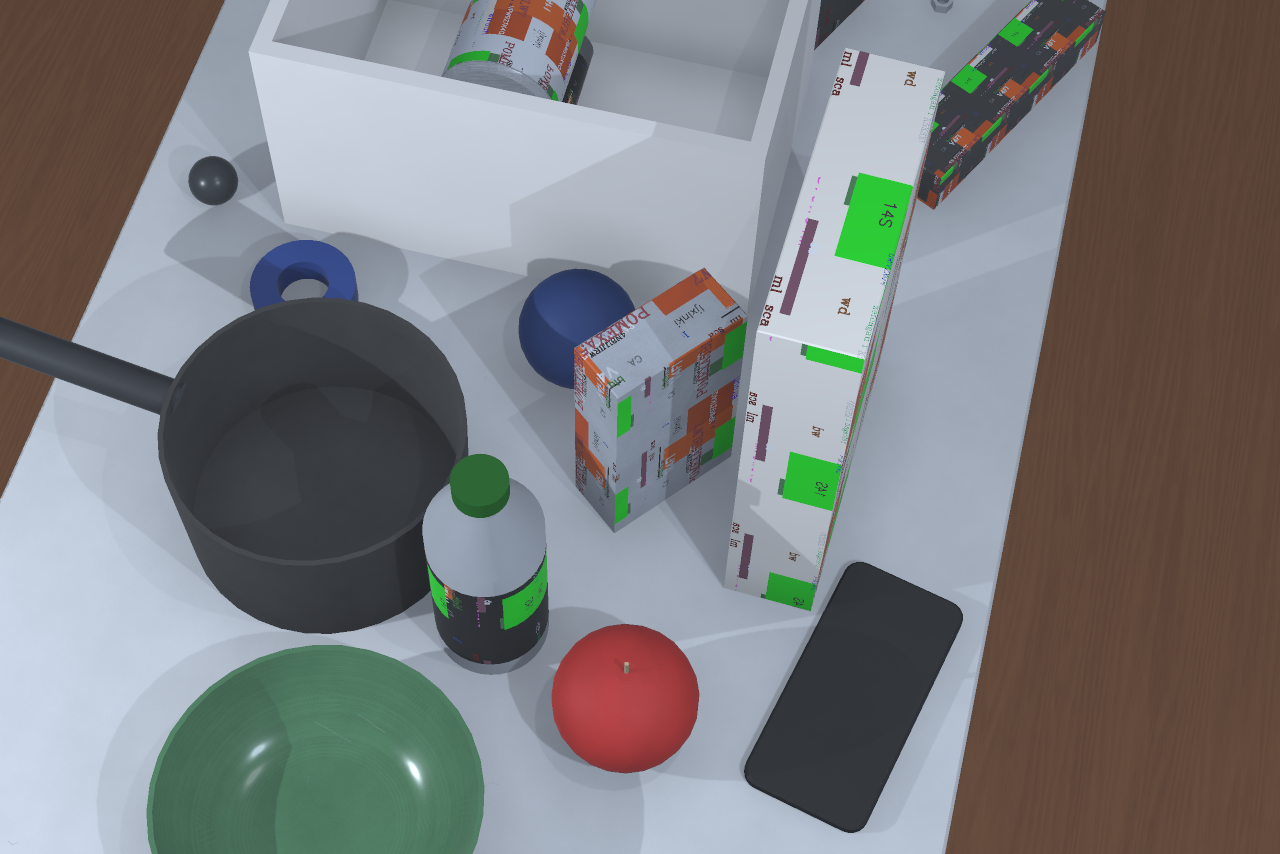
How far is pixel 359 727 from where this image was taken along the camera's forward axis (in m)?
1.204

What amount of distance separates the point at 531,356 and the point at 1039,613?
0.933m

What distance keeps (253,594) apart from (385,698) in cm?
9.5

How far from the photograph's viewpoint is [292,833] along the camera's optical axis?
1179 millimetres

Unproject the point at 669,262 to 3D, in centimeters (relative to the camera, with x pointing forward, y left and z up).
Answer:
(131.3, -1.8, 9.9)

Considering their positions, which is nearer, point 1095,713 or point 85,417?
point 85,417

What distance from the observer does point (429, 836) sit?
1172 millimetres

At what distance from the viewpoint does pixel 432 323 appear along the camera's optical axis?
1.346 m

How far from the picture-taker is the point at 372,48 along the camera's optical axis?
4.747 ft

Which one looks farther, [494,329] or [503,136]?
[494,329]

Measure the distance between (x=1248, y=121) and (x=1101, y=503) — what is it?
516mm

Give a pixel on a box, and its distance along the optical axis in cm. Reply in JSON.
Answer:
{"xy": [1004, 87], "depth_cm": 140.3}

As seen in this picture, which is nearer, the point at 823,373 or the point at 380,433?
the point at 823,373

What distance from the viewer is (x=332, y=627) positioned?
123.4 centimetres

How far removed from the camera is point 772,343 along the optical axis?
3.348ft

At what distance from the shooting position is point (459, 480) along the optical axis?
1.095 m

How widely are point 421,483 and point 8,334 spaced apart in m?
0.250

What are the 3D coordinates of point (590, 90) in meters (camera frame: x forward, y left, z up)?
(1.433, 0.033, 0.222)
